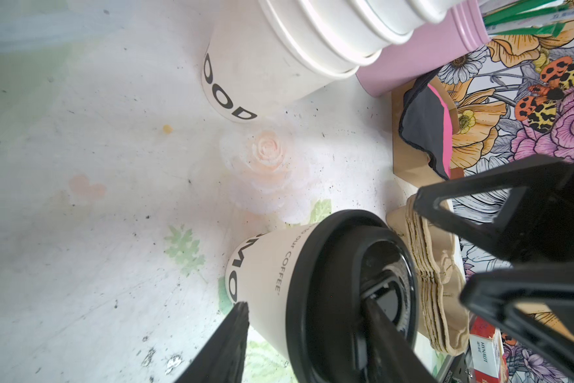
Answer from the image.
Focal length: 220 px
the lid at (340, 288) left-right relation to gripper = right
